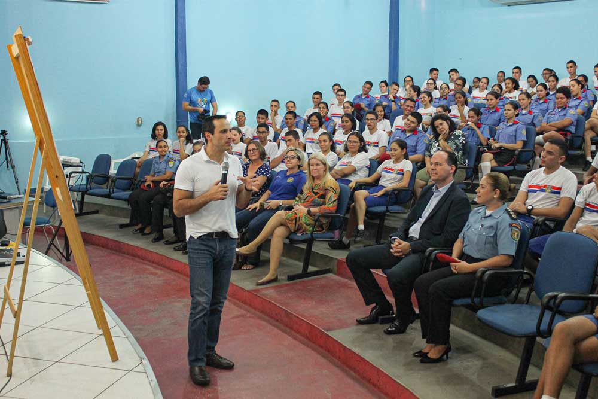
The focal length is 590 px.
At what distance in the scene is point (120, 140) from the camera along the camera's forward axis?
939 cm

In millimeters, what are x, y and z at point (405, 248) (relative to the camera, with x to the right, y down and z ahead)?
(671, 308, 3695)

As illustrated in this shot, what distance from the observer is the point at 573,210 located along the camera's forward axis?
384cm

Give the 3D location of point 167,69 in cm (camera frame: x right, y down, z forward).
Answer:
(-219, -215, 975)

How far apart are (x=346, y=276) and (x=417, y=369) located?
1816mm

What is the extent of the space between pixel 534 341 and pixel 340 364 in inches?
45.1

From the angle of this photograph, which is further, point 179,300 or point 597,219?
point 179,300

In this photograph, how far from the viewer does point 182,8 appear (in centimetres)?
960

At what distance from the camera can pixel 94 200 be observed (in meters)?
8.65

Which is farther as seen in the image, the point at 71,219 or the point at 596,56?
the point at 596,56

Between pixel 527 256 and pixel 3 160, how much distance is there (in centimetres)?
727

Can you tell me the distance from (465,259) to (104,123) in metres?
7.24

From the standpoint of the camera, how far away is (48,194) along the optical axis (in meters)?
6.92

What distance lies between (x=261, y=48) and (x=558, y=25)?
5.20 m

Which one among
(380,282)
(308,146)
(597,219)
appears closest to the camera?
(597,219)

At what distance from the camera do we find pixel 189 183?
3.03 m

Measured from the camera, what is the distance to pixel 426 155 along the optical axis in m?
6.00

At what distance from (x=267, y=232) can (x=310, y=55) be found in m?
6.96

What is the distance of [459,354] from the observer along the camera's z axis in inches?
130

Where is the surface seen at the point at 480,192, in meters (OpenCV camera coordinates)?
(1.05, -0.04, 3.38)

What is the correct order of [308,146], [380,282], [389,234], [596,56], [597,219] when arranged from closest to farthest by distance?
[597,219], [380,282], [389,234], [308,146], [596,56]

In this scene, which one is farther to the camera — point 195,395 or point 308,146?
point 308,146

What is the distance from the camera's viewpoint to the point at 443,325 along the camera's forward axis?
3.18 metres
